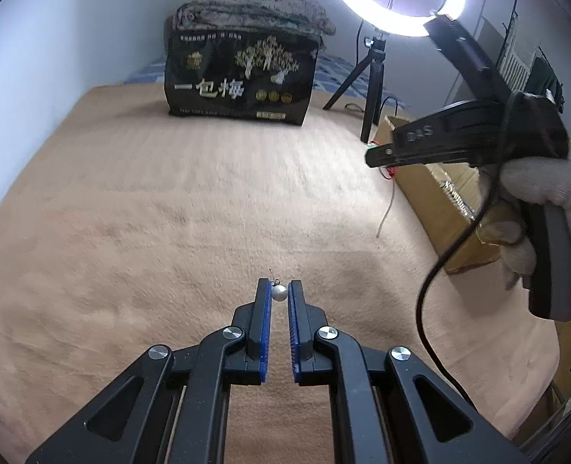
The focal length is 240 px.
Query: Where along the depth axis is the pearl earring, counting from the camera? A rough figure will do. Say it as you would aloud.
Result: Twelve centimetres.
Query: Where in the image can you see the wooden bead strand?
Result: Can't see any wooden bead strand.
